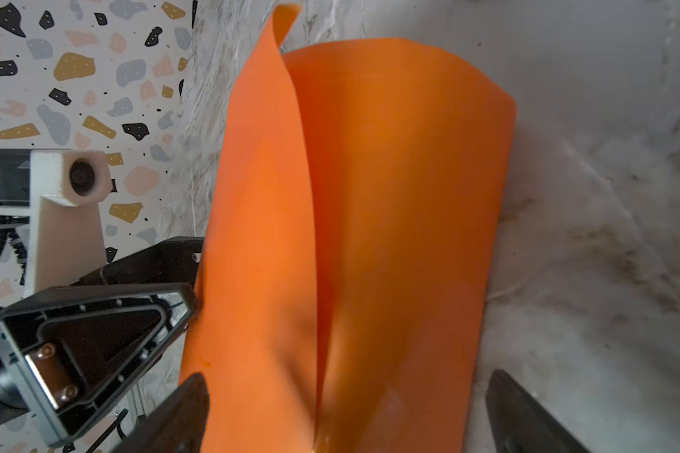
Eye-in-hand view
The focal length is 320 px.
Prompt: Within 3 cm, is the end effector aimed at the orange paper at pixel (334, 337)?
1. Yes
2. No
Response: 1

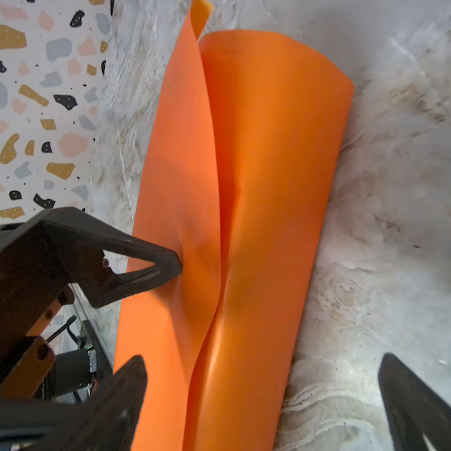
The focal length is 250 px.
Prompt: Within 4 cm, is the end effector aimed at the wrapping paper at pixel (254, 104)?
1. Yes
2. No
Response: 2

